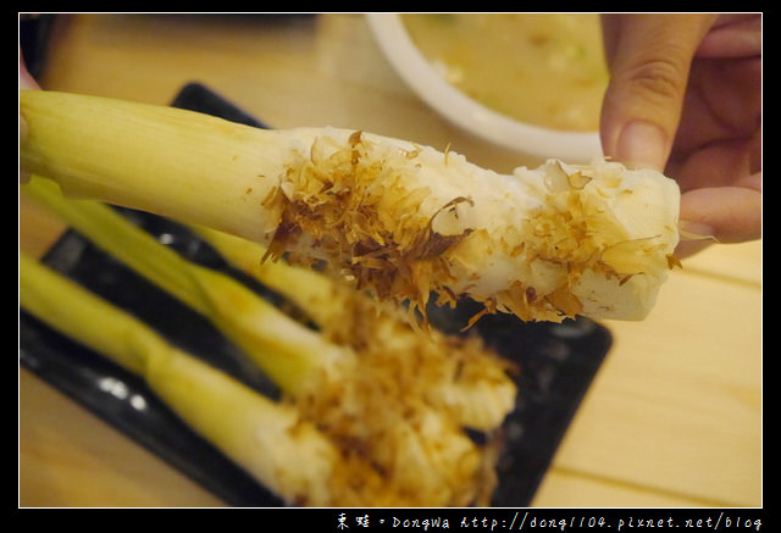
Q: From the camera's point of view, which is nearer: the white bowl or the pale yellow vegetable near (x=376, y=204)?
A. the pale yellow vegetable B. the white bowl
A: A
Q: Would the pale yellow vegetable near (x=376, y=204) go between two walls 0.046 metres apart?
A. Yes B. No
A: A
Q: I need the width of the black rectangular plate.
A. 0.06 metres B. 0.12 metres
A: B
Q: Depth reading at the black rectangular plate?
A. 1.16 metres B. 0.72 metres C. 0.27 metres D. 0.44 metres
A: C
